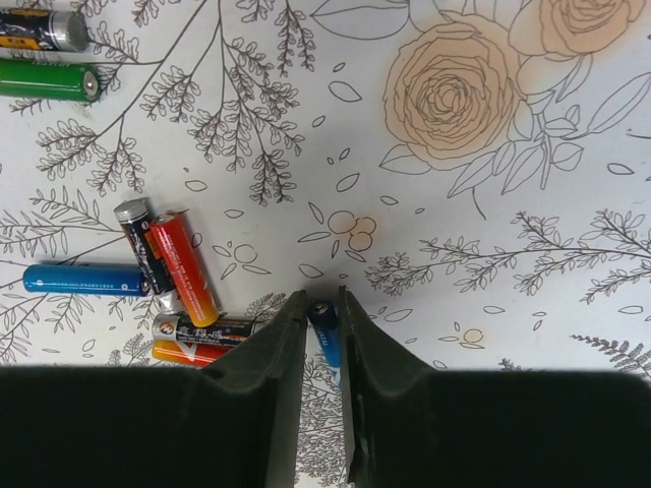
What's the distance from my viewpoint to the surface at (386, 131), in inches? I'd say 4.8 inches.
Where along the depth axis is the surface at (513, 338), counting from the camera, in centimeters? Close to 15.8 centimeters.
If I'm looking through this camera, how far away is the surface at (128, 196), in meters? I'd estimate 0.134 meters.
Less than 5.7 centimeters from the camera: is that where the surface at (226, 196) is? no
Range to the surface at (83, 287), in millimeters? Close to 141 millimeters.
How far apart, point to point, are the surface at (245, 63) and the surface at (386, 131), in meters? 0.045 meters
